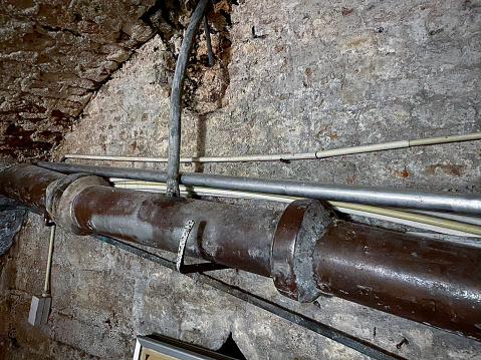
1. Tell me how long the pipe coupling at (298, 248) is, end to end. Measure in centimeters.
around 19.4 cm
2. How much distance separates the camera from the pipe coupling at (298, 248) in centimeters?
Its depth is about 79.2 cm.
